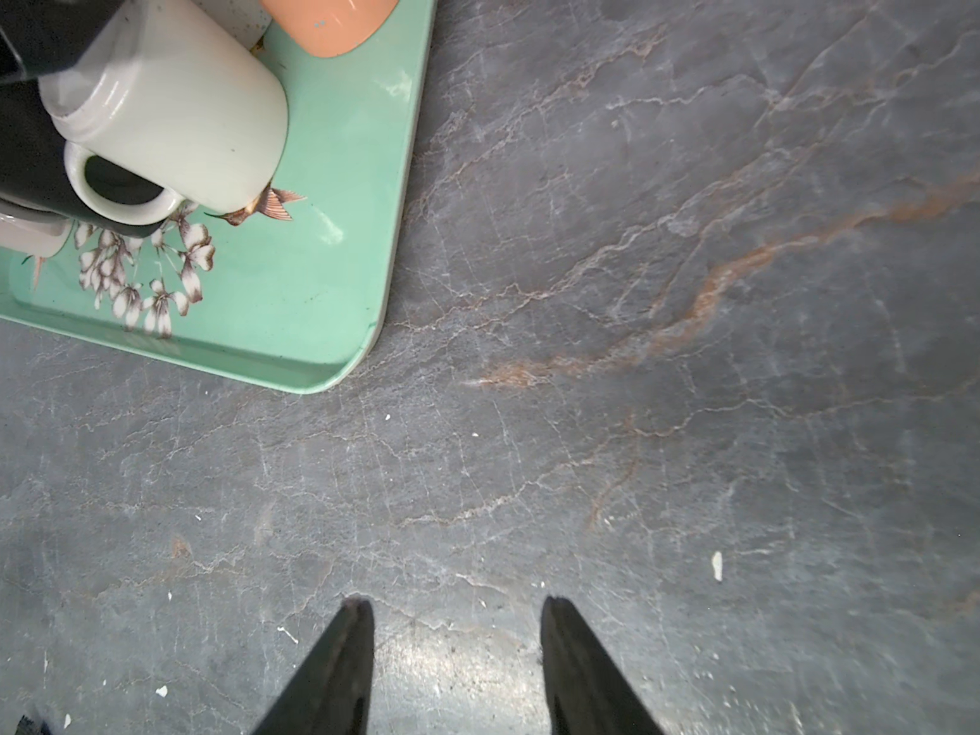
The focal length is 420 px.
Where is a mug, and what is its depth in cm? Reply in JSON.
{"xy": [168, 101], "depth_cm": 20.1}
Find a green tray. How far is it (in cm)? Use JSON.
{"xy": [282, 325], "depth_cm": 23.7}
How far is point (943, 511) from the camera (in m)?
0.12
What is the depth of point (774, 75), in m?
0.15
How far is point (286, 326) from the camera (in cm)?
23.5
